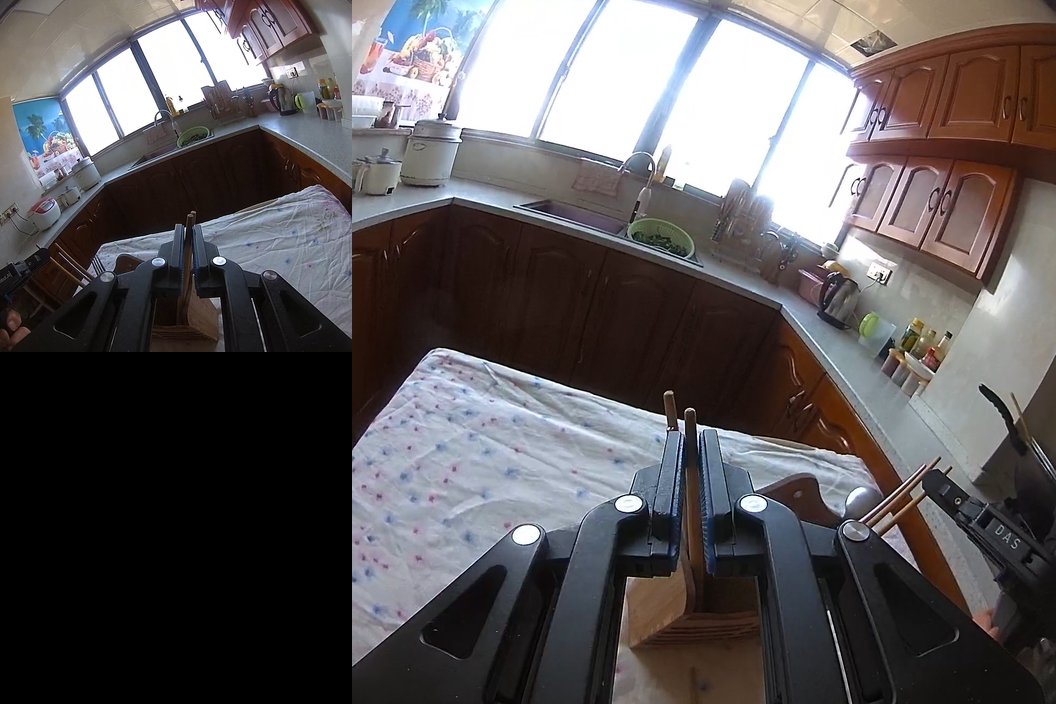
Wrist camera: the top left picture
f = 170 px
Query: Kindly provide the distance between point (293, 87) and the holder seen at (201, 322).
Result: ~1.72 metres
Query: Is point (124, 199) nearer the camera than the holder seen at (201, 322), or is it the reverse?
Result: the holder seen at (201, 322)
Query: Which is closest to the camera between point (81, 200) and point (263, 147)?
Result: point (263, 147)
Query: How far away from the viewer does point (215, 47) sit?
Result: ~1.46 metres
